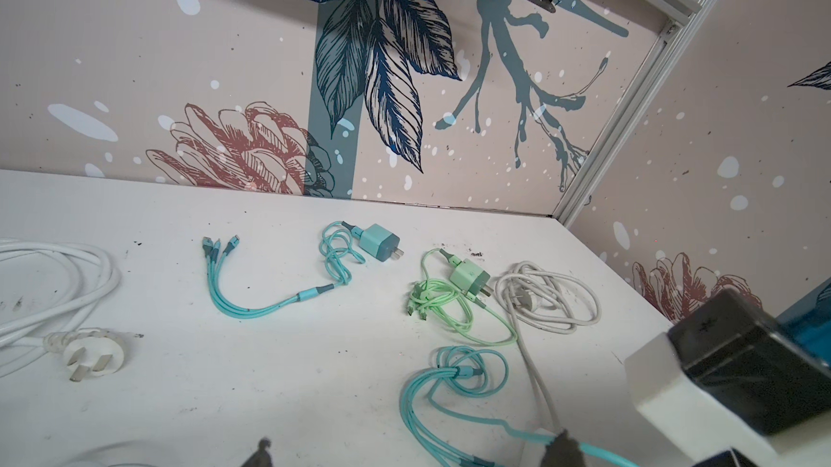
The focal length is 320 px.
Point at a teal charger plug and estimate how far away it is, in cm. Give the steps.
Pixel: (378, 241)
Edges: (351, 225), (400, 256)
Span in pixels = sqrt((400 - 351)**2 + (256 - 225)**2) = 58 px
True span ~ 8.4 cm
Distance = focal length * true span / span in pixels = 320 * 8.4 / 58 = 46.3 cm
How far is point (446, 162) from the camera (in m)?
0.652
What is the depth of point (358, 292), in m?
0.405
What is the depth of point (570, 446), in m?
0.089
